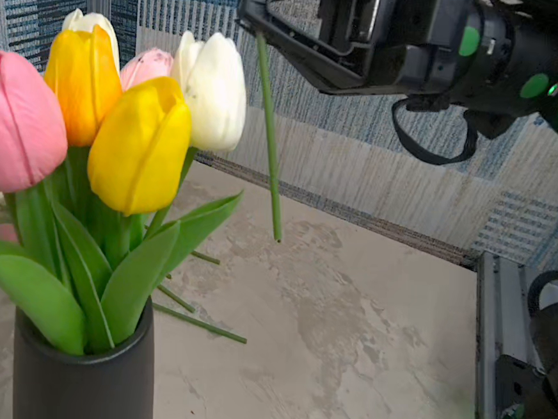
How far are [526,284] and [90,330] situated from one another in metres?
0.680

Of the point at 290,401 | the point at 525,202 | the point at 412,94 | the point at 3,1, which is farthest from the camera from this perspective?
the point at 525,202

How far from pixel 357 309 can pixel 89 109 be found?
1.614 ft

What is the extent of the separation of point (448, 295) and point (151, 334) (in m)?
0.533

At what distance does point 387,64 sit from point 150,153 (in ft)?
0.552

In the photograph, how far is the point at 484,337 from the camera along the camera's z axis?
2.016ft

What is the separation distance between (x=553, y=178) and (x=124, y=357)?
0.665 metres

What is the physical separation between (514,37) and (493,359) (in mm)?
389

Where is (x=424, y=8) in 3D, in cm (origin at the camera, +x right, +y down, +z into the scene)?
(6.9, -9.7, 25.7)

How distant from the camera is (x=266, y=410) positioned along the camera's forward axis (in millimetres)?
435

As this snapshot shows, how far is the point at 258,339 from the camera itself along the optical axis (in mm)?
501

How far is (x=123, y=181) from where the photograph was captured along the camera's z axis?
0.136 metres

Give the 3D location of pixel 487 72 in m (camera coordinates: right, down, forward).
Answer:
(0.113, -0.075, 0.302)

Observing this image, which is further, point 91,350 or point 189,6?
point 189,6

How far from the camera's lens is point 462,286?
0.686m

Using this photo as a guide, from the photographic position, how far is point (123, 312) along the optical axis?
179mm

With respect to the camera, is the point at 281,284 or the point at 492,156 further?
the point at 492,156

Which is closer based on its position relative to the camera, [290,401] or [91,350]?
[91,350]

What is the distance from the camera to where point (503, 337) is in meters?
0.626

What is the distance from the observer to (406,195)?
771 mm

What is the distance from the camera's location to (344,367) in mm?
509

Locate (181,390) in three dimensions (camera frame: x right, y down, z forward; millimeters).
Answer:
(-97, 167, 419)

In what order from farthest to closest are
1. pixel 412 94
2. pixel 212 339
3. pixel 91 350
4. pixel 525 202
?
pixel 525 202 → pixel 212 339 → pixel 412 94 → pixel 91 350
